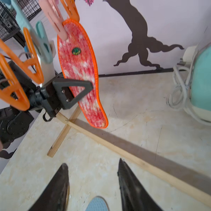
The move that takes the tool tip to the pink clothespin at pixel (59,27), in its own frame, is two inches left, four inches up and six inches forward.
